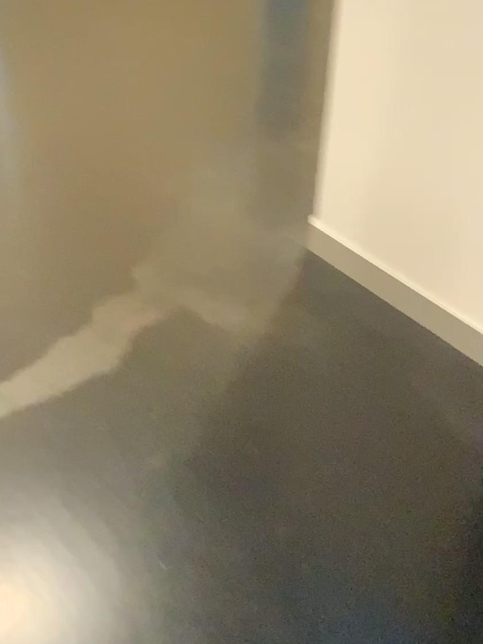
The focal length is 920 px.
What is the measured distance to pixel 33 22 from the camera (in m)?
3.79

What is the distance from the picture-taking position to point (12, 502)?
1721mm

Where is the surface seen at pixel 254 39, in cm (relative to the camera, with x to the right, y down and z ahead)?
(5, -113, 368)

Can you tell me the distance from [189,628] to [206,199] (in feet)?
4.69

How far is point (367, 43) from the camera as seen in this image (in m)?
2.03

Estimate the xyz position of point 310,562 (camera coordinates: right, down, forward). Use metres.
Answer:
(0.12, 0.43, 1.64)

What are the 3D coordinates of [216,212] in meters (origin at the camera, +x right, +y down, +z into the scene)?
(-0.07, -0.31, 2.61)

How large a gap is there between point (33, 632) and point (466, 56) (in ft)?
4.41

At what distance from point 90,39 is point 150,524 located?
8.23 feet

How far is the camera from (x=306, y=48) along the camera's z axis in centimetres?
356

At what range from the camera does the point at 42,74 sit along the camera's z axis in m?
3.36

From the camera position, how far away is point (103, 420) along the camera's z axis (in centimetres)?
191

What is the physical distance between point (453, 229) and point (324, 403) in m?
0.48

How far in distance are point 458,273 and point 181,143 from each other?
1.21 metres

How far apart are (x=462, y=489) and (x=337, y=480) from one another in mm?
241

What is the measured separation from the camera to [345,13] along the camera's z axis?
6.69 ft

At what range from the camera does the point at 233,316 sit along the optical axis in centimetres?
222

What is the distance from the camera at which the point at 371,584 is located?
1607 mm
